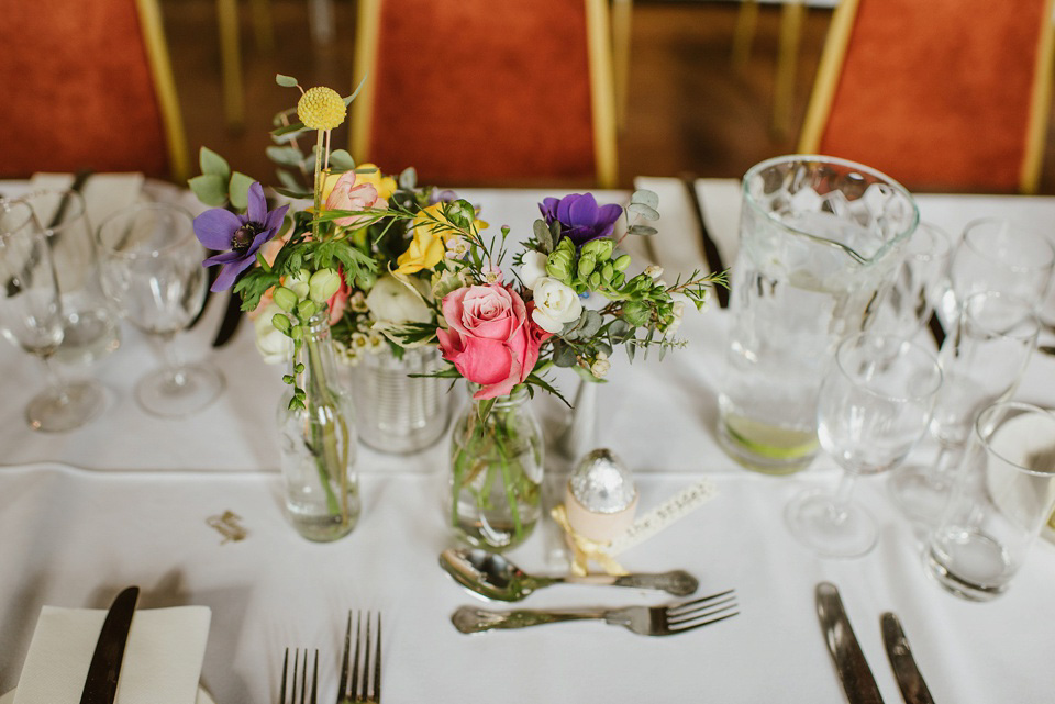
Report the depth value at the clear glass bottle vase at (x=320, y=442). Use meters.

0.840 m

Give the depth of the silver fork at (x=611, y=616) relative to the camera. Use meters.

0.831 m

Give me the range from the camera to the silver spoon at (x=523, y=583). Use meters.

0.849 m

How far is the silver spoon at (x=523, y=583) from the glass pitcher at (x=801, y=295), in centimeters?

26.3 cm

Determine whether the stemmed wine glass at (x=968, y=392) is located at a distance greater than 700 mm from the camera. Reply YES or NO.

YES

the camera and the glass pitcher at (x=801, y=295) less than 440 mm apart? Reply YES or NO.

NO

